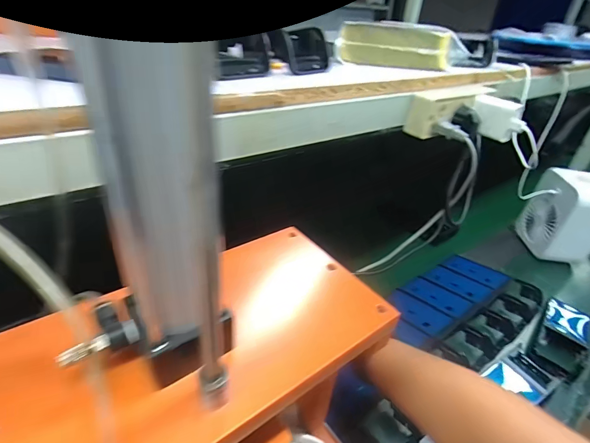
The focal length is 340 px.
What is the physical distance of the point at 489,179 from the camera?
36.91 inches

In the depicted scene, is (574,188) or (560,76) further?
(574,188)

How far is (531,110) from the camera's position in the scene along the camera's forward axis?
2.690 feet

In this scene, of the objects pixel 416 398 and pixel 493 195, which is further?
pixel 493 195

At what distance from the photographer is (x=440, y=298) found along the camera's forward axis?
744 millimetres

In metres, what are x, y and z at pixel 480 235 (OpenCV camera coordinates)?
(0.563, 0.042, 1.039)

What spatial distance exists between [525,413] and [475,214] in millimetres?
815

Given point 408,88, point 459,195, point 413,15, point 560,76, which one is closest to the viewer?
point 408,88

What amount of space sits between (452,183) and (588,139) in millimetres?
1269

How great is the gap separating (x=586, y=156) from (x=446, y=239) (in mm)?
887

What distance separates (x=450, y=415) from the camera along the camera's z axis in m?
0.34

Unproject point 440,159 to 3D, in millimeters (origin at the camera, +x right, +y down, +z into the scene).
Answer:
(203, -87, 475)

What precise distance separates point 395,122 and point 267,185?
21.7 centimetres

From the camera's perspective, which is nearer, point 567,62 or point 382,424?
point 382,424

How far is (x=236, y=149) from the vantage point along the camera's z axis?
30.5 cm

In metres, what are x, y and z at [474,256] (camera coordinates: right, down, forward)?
(0.562, 0.110, 1.073)

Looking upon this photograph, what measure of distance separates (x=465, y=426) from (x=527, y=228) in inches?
34.89

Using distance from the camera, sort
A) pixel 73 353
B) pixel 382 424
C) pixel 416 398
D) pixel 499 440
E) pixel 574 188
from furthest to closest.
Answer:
pixel 574 188
pixel 382 424
pixel 416 398
pixel 499 440
pixel 73 353

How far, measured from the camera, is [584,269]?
0.98m

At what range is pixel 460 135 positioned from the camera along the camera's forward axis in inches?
16.64

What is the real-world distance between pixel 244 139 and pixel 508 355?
1.968ft

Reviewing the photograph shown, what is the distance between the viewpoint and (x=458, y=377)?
34.6cm

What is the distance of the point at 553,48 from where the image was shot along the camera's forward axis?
0.91 metres
